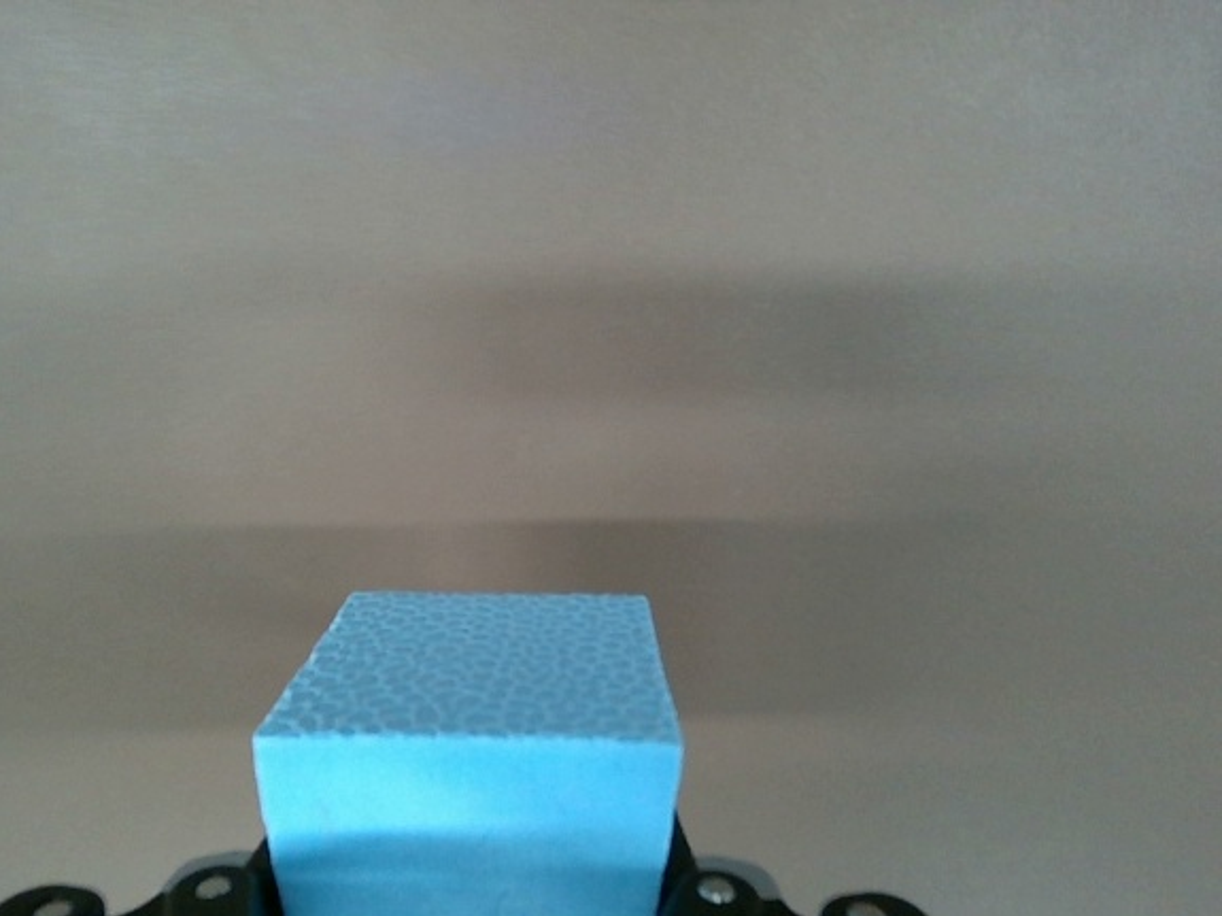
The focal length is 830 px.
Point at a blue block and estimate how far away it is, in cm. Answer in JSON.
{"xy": [468, 759], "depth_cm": 11.1}
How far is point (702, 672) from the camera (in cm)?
26.6
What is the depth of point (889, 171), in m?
0.217
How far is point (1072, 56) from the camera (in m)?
0.209
